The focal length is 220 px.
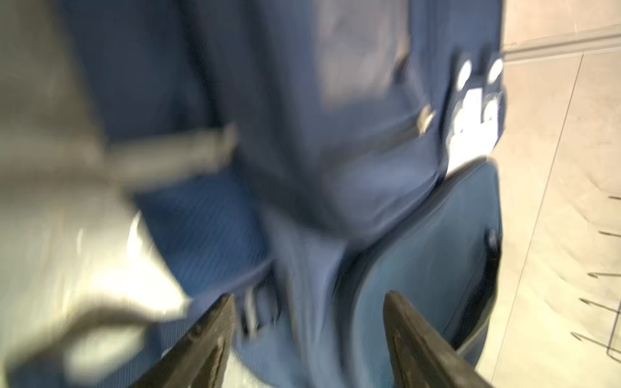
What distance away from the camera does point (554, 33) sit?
1.711 ft

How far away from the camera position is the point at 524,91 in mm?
609

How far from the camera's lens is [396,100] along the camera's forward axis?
11.5 cm

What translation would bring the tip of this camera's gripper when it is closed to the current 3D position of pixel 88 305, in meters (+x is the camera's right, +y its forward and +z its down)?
(-0.113, 0.018, 0.007)

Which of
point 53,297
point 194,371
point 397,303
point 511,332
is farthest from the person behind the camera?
point 511,332

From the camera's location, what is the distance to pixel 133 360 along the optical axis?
0.130 meters

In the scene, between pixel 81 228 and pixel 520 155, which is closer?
pixel 81 228

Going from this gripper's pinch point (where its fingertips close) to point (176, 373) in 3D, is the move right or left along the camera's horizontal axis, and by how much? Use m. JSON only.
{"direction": "left", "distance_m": 0.033}

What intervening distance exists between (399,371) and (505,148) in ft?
2.593

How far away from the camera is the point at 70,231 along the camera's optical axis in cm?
10.2

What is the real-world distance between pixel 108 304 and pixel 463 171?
0.260m

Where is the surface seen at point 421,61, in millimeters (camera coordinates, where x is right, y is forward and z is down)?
(64, 125, -66)

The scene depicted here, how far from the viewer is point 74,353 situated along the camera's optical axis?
0.367 ft

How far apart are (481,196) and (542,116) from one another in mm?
624

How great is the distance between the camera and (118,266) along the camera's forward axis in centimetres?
11.7

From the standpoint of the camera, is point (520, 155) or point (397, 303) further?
point (520, 155)

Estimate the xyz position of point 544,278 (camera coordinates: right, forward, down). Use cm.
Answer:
(61.6, 57.1, 23.1)

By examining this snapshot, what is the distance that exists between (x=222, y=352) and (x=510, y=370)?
2.956 feet

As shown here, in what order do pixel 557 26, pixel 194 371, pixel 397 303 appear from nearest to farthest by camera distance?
1. pixel 194 371
2. pixel 397 303
3. pixel 557 26

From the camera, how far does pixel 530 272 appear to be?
0.590 metres

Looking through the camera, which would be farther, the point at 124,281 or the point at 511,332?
the point at 511,332

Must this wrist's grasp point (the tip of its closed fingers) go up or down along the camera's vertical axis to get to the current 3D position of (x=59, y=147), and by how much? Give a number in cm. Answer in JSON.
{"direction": "up", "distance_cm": 6.6}

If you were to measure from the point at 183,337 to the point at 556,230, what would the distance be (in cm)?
83.9

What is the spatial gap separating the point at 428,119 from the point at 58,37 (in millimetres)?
183

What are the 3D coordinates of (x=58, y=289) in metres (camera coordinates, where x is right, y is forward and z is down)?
(-0.120, 0.103, 0.047)

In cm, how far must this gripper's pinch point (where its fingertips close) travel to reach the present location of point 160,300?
10.2

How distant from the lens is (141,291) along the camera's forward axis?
0.127 metres
